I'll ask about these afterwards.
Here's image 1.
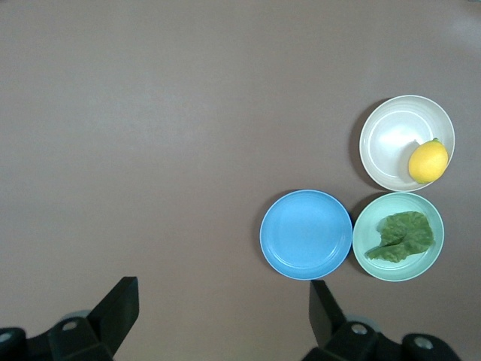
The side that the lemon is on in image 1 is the right.
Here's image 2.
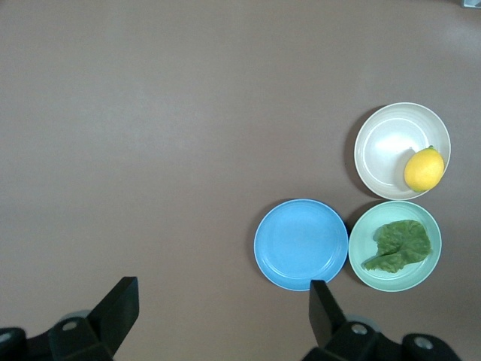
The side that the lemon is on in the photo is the right.
